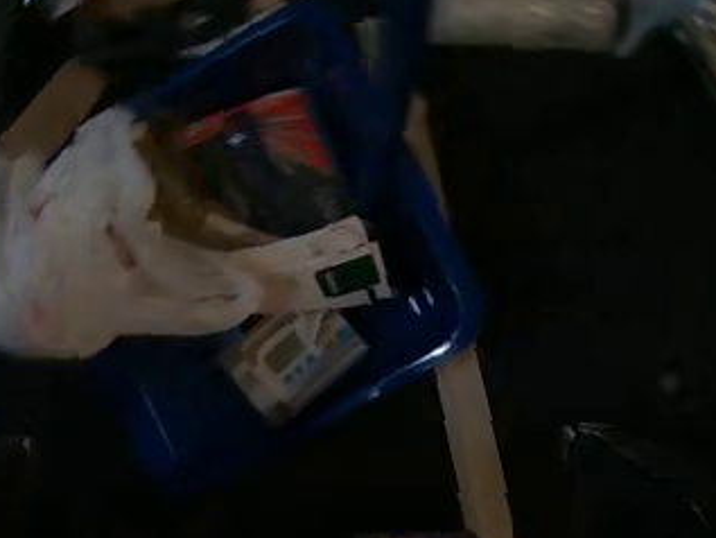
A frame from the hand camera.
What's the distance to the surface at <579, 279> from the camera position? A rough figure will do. Roughly 26in
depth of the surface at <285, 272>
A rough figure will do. Roughly 22in
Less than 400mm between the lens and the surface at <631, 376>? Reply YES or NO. NO
